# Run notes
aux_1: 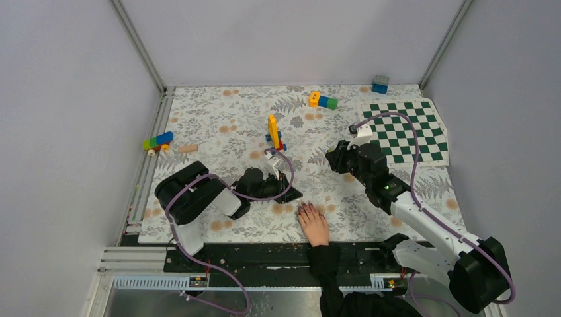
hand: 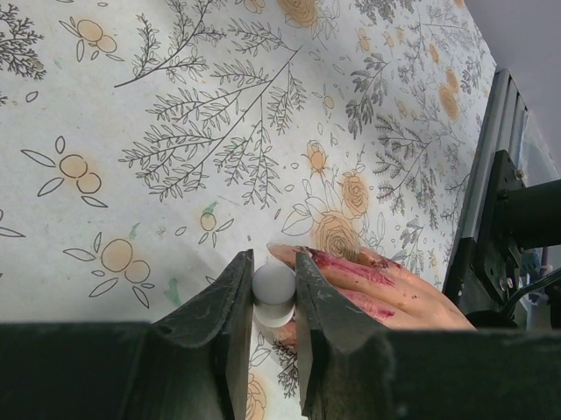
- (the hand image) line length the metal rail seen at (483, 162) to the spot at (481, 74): 16 cm
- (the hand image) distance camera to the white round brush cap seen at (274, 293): 12 cm
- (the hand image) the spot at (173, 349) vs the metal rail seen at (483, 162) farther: The metal rail seen at (483, 162)
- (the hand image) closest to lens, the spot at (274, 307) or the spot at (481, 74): The spot at (274, 307)
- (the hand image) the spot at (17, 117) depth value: 13 cm
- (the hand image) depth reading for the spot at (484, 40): 57 cm
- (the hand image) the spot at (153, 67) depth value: 17 cm
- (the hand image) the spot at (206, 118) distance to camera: 18 cm
